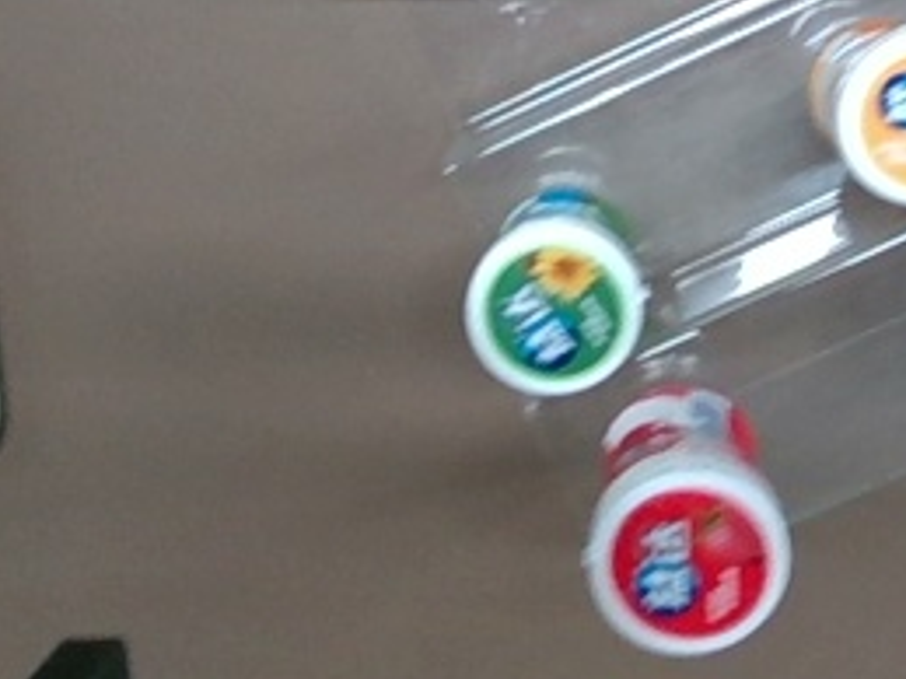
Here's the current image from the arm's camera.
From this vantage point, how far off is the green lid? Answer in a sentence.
Its depth is about 42.5 centimetres.

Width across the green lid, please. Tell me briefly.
About 6.0 centimetres across.

